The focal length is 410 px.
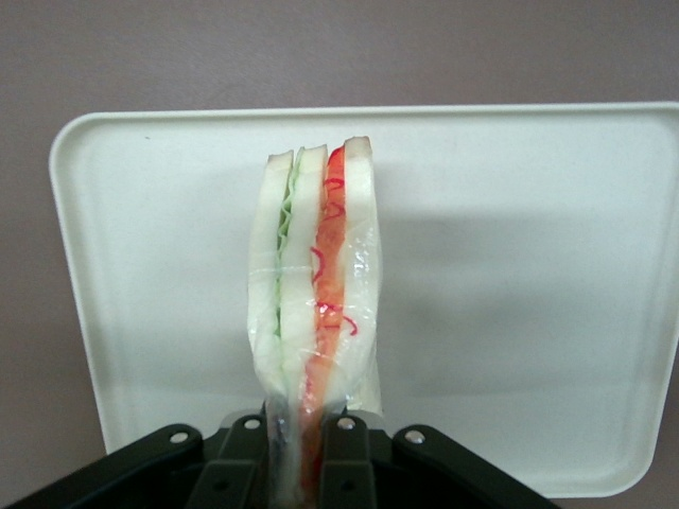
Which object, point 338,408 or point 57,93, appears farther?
point 57,93

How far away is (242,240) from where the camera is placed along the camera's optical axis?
0.254m

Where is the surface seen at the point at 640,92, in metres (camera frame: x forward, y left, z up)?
(0.233, -0.169, 0.095)

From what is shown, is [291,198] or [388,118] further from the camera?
[388,118]

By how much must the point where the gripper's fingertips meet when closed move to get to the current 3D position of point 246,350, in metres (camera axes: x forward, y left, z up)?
(0.110, 0.052, -0.008)

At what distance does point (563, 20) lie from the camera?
224mm

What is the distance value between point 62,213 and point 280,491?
21.6 cm

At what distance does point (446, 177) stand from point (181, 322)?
0.191 m

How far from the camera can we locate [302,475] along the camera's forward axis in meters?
0.116

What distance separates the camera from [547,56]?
0.749ft

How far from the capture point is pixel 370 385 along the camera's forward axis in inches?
5.29

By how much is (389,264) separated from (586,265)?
12.4 cm

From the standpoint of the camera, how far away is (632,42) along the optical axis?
227 mm

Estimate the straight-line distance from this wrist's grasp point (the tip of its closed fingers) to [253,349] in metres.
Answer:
0.037

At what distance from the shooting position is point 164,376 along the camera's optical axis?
0.279 metres

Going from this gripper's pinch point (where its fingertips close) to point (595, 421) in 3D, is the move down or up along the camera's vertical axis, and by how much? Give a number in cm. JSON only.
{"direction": "down", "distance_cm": 6.2}

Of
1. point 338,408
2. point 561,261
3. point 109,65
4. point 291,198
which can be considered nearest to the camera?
point 338,408

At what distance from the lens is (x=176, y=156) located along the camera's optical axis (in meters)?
0.242

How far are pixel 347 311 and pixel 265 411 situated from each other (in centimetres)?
4.1

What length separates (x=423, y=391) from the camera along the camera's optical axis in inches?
11.10

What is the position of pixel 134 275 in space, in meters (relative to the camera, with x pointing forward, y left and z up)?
(0.260, 0.132, -0.010)

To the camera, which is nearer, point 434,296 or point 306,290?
point 306,290

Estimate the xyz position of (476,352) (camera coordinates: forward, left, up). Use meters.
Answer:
(0.274, -0.090, -0.062)

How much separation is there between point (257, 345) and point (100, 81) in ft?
0.636

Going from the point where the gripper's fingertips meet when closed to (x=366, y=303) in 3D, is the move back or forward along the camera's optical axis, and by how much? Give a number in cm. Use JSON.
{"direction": "back", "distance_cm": 2.3}

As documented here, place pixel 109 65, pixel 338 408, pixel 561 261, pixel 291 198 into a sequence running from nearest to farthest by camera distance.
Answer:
1. pixel 338 408
2. pixel 291 198
3. pixel 109 65
4. pixel 561 261

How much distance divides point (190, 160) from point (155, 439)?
0.576 feet
